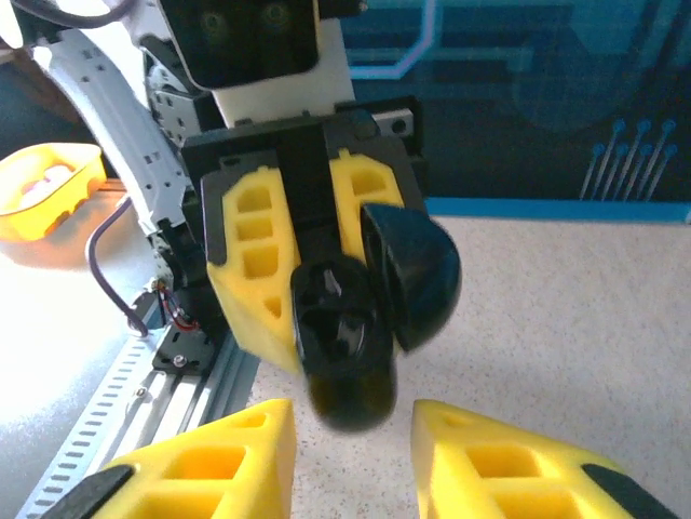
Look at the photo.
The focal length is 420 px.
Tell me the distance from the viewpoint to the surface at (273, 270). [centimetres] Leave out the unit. 12.3
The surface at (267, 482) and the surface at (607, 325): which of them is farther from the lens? surface at (607, 325)
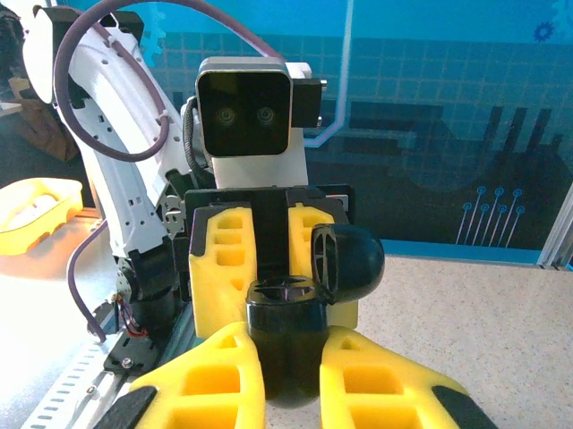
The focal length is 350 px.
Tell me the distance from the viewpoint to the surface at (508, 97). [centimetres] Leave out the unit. 64.5
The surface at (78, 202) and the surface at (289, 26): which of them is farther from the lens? surface at (78, 202)
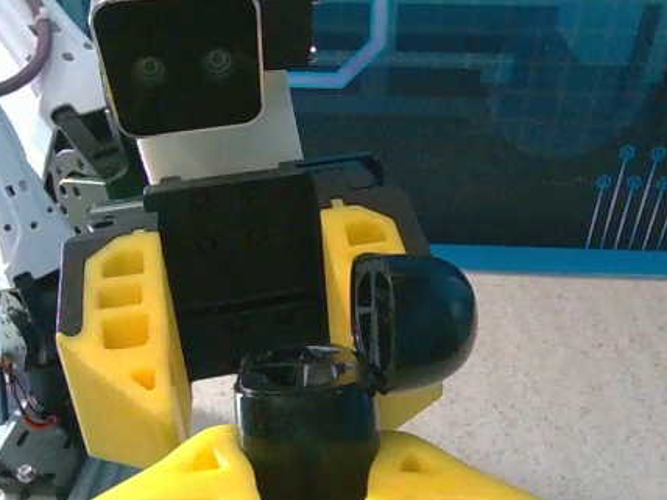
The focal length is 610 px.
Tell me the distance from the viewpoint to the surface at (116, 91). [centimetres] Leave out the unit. 15.6
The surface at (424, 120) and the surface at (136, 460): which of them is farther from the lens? surface at (424, 120)
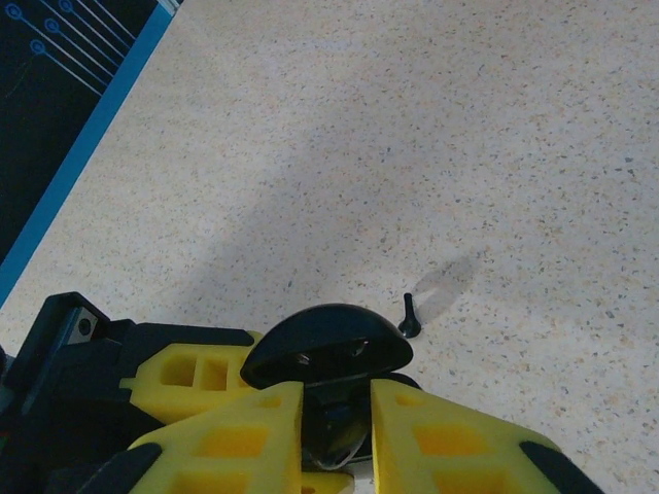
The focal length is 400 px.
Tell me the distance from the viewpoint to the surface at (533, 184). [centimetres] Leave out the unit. 28.3
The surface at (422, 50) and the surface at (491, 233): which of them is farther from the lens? surface at (422, 50)
